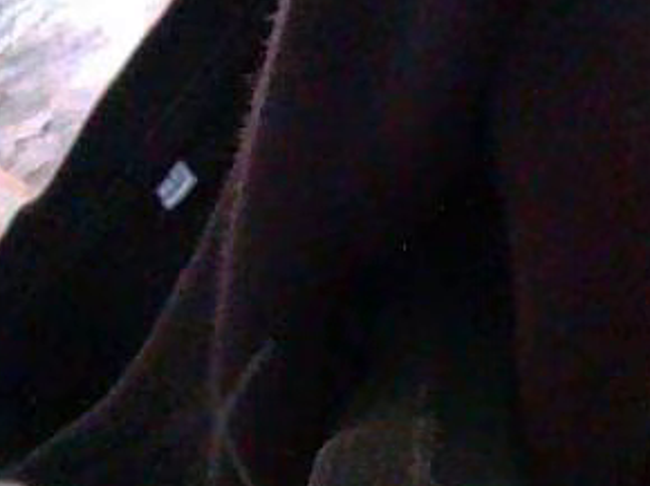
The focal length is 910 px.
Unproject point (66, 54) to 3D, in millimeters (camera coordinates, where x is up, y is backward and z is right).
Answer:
(268, -1342, -361)

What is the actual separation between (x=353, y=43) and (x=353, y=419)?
0.03m

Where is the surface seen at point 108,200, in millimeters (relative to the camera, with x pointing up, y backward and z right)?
(8, -172, -38)

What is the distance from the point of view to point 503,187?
6.2cm

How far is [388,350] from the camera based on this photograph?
6.7 cm

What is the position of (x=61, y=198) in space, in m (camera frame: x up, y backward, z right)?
(0.008, -0.174, -0.047)

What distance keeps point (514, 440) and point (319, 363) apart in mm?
22

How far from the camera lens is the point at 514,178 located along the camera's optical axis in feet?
0.20

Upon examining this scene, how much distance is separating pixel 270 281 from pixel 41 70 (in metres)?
1.31

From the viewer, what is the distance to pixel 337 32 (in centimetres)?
6.6

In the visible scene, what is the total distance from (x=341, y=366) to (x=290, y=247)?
0.037ft

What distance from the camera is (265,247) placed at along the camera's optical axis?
0.239 feet

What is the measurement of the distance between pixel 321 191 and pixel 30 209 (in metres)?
0.12

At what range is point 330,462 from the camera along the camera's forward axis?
0.06m

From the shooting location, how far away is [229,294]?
0.08 meters

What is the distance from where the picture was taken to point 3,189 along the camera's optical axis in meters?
1.15

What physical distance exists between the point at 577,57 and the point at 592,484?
0.092 ft

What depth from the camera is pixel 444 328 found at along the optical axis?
0.07 metres
